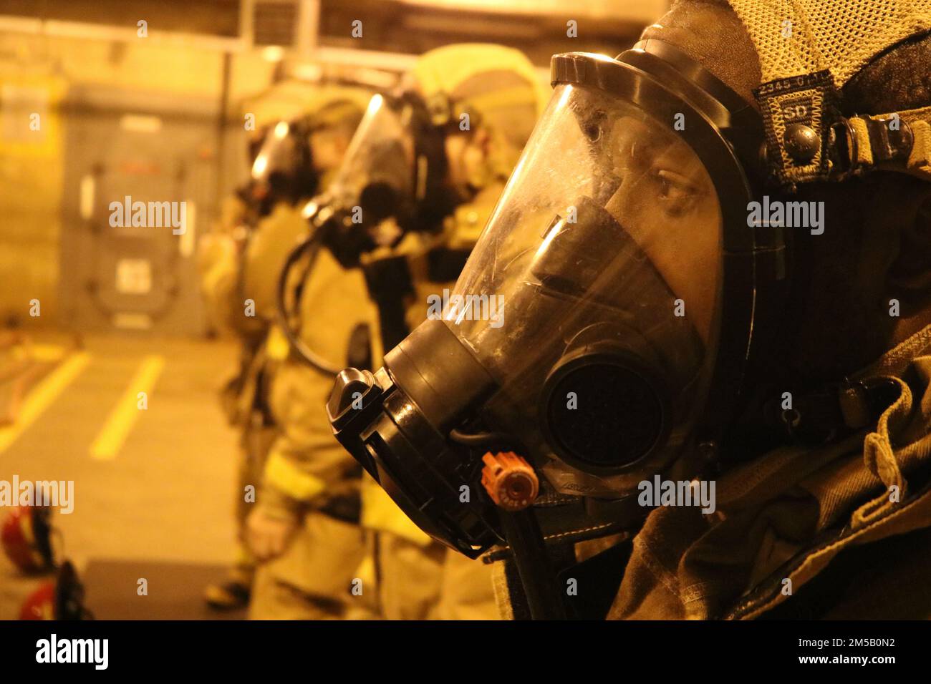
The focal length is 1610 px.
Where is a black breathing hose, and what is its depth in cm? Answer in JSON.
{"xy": [282, 306], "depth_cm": 345.6}
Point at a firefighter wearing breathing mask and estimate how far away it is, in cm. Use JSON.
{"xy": [397, 277], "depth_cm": 348.5}
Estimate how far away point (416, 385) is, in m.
2.207
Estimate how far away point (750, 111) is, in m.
2.173
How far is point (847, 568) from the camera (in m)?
2.181
